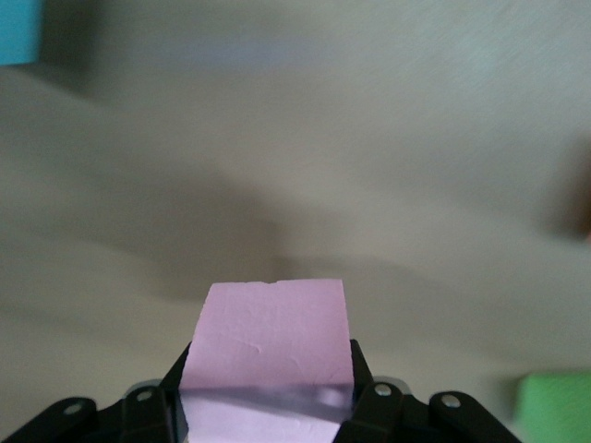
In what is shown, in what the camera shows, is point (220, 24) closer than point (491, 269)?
Yes

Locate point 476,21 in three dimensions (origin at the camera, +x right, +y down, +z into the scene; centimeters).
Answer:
(8.0, -9.1, 15.9)

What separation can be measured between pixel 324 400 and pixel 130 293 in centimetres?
18.0

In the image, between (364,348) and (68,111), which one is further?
(364,348)

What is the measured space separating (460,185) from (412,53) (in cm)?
7.5

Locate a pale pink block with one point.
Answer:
(272, 346)

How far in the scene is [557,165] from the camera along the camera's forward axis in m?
0.188

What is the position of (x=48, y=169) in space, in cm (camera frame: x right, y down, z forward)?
(-14.4, -3.1, 20.4)

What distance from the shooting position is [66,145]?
0.197 meters

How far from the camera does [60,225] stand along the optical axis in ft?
0.728

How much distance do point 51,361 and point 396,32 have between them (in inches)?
13.19

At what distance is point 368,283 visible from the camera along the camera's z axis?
0.753 feet

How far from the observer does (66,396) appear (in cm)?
30.2

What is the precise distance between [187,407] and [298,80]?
0.147 meters

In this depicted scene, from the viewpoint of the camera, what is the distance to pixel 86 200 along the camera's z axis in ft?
0.698

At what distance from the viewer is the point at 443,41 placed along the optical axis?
0.536 ft

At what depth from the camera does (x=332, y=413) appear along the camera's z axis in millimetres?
115

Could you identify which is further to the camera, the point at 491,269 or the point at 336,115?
the point at 491,269
